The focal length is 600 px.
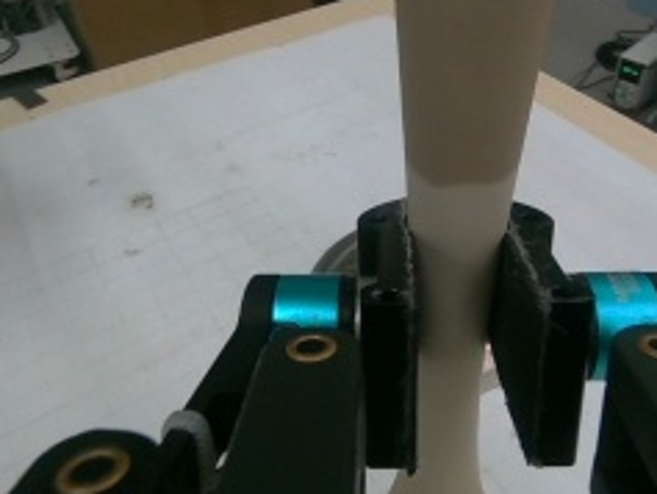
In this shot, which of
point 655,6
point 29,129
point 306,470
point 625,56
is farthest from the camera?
point 655,6

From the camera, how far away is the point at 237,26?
202.3 centimetres

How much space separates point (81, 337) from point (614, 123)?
463mm

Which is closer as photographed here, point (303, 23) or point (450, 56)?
point (450, 56)

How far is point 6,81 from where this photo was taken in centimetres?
201.9

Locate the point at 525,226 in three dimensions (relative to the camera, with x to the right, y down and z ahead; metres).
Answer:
(0.031, -0.003, 0.091)

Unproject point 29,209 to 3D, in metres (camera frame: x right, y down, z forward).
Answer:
(-0.223, -0.029, 0.474)

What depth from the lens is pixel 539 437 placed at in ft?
0.262

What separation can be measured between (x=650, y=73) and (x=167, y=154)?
1.531m

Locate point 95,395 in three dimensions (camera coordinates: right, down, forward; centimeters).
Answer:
(-12.6, 8.1, 34.6)

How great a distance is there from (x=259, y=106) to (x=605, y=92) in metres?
1.581

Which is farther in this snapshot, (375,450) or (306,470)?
(375,450)

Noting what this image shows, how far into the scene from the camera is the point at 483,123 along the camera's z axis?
0.233 feet

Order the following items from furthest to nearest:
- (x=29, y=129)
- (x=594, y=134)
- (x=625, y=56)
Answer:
1. (x=625, y=56)
2. (x=29, y=129)
3. (x=594, y=134)

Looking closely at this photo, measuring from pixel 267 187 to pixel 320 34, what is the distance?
270 millimetres

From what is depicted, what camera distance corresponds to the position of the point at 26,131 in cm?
55.6

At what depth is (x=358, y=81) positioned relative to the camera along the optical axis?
0.576 m

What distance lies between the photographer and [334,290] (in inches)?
3.29

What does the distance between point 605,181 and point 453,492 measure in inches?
14.91

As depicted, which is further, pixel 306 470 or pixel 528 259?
pixel 528 259

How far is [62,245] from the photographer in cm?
44.1

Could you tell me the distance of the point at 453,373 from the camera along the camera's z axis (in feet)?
0.339
